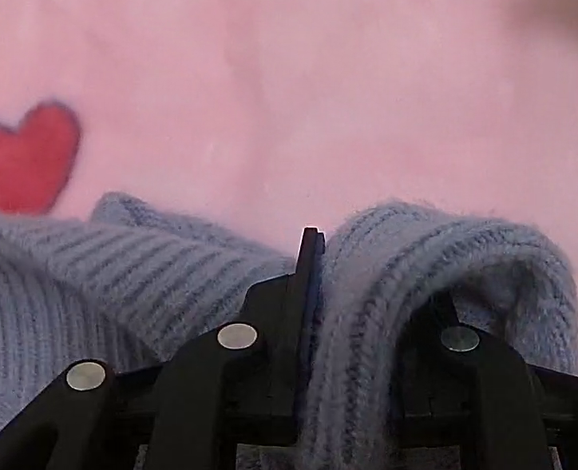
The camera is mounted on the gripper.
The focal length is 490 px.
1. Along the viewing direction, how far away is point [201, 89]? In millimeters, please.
The camera sees point [201, 89] at a depth of 183 millimeters.
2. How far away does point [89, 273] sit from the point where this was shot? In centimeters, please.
In this image, the depth of point [89, 273] is roughly 12.1 centimeters.
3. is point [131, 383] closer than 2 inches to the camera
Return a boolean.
false
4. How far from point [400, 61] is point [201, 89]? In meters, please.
The Euclidean distance from point [201, 89] to point [400, 61] measures 0.077 meters.
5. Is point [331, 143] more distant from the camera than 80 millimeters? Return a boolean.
true
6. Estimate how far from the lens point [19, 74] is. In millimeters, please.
Point [19, 74] has a depth from the camera of 208 millimeters.
